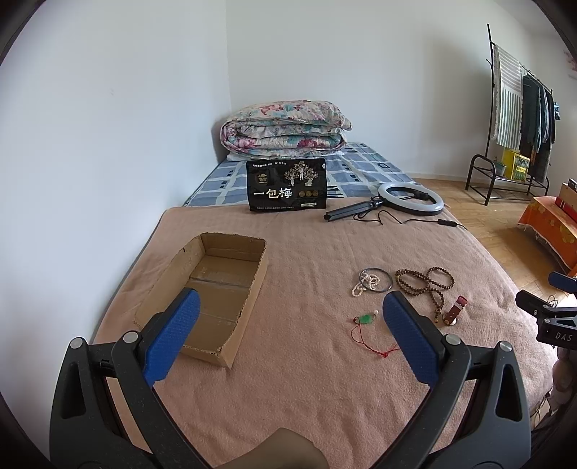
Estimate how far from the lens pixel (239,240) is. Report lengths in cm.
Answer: Approx. 46.1 centimetres
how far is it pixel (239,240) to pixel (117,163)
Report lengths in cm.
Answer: Approx. 38.3 centimetres
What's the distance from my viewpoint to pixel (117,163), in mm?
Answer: Approx. 422 millimetres
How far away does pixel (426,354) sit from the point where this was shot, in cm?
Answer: Approx. 6.4 centimetres
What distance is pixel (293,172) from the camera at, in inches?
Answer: Approx. 25.1 inches
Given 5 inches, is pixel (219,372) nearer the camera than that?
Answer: No
